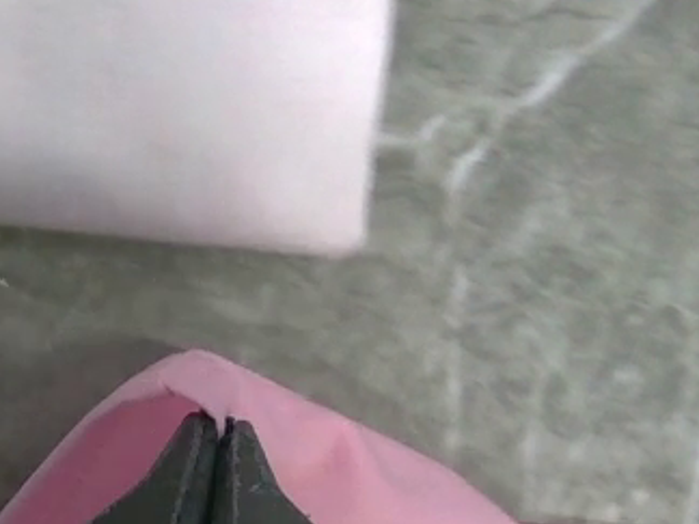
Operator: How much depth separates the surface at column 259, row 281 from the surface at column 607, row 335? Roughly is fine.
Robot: Something like 7 cm.
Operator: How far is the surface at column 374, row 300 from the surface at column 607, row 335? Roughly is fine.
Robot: It's about 9 cm.
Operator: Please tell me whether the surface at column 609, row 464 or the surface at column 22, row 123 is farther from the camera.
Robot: The surface at column 609, row 464 is more distant.
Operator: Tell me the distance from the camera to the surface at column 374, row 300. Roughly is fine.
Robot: 23 cm, roughly.
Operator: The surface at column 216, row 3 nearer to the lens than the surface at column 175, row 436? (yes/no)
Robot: No
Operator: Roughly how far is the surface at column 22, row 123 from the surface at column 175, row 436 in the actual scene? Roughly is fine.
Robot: Estimated: 6 cm.
